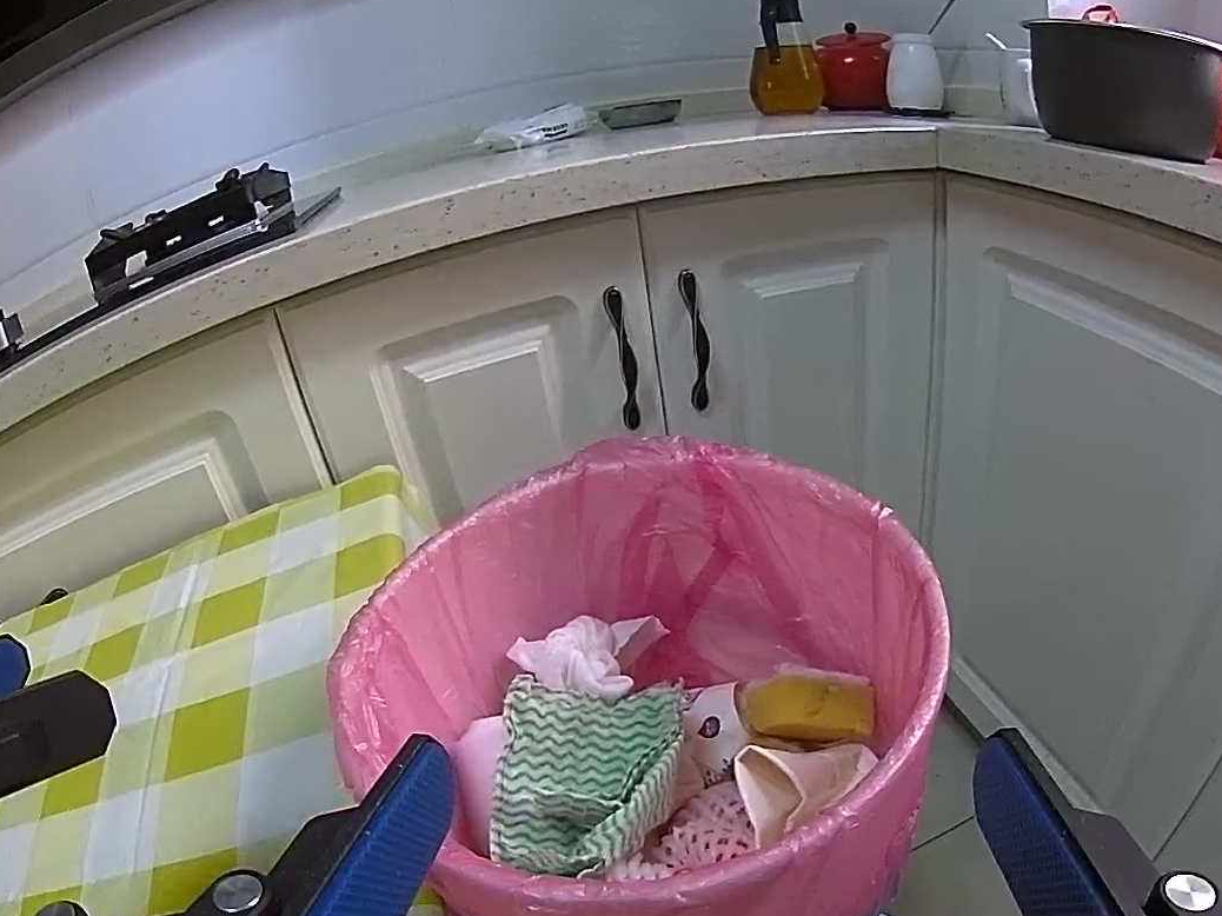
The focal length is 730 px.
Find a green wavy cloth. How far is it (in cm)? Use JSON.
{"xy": [589, 771], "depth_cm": 31.1}
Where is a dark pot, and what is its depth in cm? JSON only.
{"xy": [1111, 86], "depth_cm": 39.9}
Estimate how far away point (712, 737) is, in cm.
39.2
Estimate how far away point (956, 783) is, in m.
0.91
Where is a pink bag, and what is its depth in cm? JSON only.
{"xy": [765, 564], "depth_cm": 36.3}
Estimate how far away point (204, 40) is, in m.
0.63
